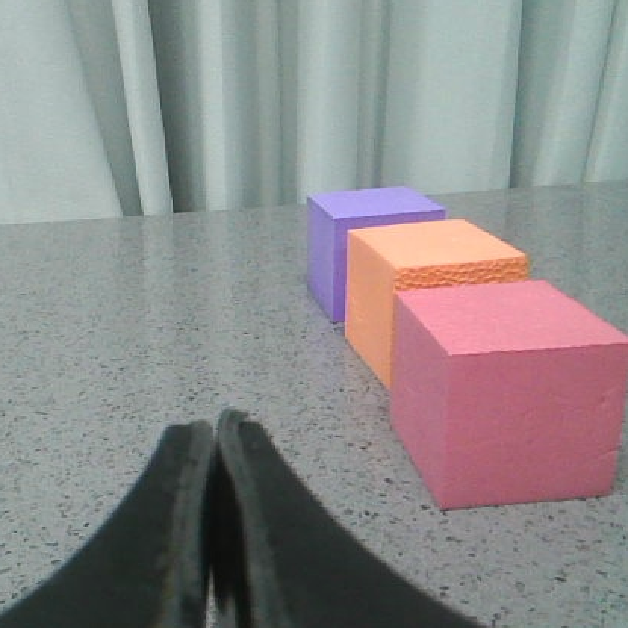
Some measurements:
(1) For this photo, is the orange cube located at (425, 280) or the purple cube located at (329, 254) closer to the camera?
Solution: orange cube
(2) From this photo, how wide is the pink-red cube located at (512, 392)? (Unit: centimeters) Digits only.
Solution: 8.2
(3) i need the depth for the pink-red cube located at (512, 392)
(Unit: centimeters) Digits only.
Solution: 24.1
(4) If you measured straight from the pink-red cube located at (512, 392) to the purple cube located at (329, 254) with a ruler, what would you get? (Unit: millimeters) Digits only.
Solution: 180
